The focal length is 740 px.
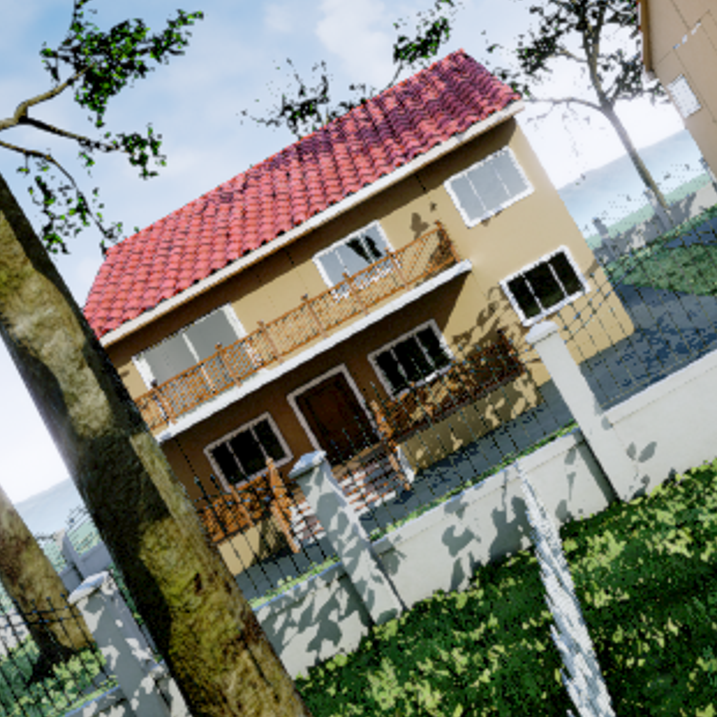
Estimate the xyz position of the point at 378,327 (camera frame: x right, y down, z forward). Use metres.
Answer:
(0.61, -0.94, 19.76)

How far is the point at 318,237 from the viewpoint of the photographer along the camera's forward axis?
19.7 meters

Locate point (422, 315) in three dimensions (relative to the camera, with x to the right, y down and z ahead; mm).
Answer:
(1754, -1230, 19530)

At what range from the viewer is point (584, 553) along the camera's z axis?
8.41 m

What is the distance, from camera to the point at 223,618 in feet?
21.2

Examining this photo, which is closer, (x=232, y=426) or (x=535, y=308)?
(x=535, y=308)

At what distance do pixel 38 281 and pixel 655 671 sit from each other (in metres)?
5.83

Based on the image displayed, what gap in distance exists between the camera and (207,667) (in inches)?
250

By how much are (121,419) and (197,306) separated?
14.2 m

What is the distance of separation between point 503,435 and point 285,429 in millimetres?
6431

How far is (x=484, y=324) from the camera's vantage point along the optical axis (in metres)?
19.3

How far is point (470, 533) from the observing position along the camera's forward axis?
9620mm

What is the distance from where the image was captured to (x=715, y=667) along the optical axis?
5.58 meters

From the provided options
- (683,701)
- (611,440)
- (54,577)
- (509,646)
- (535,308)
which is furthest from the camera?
(54,577)

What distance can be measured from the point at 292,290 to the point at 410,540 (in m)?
11.3

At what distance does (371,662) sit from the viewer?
879 centimetres

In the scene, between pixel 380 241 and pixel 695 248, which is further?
pixel 695 248

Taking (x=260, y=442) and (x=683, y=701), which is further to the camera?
(x=260, y=442)

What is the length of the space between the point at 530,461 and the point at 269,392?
1195 cm

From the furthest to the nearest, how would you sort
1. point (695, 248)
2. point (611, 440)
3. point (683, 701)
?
1. point (695, 248)
2. point (611, 440)
3. point (683, 701)

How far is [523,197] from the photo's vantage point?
1869 centimetres

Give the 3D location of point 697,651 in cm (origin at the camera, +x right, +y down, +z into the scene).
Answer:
(266, 223, 587)

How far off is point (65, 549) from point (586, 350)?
2227 cm
